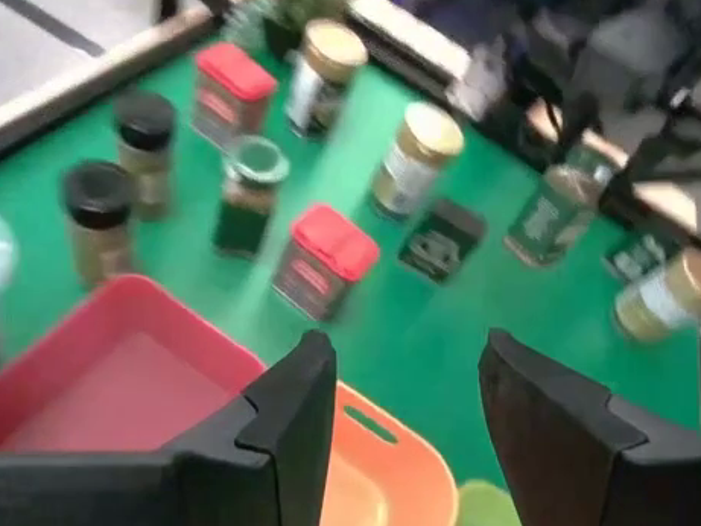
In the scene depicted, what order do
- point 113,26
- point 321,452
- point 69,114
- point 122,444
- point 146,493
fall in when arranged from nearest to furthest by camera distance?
point 146,493
point 321,452
point 122,444
point 69,114
point 113,26

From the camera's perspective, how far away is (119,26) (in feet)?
5.945

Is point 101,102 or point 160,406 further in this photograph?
point 101,102

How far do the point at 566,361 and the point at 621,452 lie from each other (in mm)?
508

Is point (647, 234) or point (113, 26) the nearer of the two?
point (647, 234)

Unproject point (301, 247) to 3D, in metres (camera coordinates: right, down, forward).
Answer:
(-0.038, -0.012, 0.387)

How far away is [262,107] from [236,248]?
148 millimetres

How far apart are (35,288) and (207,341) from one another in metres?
0.146

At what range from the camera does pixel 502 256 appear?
1.878 ft

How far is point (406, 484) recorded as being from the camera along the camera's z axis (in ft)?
1.143

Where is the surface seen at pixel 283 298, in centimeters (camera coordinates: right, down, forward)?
(-6.0, 3.2, 44.3)

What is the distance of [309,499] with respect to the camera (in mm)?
77

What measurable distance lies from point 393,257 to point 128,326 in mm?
260

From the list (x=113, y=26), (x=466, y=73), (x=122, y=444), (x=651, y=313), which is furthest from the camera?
(x=113, y=26)

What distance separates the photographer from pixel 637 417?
0.212 ft

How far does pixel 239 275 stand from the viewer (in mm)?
442

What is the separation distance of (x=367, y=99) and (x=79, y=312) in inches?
17.96

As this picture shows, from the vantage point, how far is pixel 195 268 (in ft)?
1.414

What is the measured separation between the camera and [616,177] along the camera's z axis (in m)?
0.377

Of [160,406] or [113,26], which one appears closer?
[160,406]

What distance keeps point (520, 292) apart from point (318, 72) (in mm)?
321

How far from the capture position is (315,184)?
0.533 meters

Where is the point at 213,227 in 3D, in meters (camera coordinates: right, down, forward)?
(-0.127, -0.033, 0.460)
